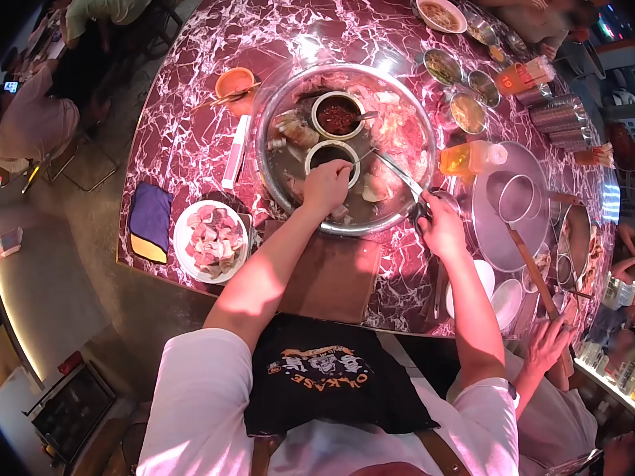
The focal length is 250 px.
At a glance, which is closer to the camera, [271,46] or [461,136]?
[271,46]

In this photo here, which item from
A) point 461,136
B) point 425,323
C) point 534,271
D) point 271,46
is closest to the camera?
point 534,271

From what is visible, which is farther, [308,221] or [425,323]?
[425,323]

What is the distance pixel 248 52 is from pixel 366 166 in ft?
1.480

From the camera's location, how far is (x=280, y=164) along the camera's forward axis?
0.557 m

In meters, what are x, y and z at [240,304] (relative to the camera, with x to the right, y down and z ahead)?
(-0.114, 0.096, 0.336)

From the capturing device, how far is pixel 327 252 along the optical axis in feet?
1.898

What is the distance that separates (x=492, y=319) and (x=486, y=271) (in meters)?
0.265

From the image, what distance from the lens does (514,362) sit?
0.505 metres

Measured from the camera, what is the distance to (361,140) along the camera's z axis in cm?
55.1

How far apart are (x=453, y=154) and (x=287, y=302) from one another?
556mm

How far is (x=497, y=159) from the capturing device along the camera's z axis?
1.187 feet

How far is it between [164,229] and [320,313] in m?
0.457

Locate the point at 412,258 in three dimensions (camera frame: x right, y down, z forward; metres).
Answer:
(0.244, 0.052, 0.595)

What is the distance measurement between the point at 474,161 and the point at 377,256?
1.062 feet

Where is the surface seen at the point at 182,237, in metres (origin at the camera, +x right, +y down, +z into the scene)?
(-0.302, -0.004, 0.485)

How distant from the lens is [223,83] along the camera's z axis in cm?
42.2

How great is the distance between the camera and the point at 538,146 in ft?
1.851

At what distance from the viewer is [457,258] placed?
0.385 m

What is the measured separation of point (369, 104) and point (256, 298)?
0.506 meters

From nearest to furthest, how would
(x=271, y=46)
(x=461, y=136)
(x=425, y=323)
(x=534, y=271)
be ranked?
1. (x=534, y=271)
2. (x=271, y=46)
3. (x=461, y=136)
4. (x=425, y=323)

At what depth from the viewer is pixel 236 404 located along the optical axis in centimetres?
20.8

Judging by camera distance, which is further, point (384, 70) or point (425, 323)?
point (425, 323)
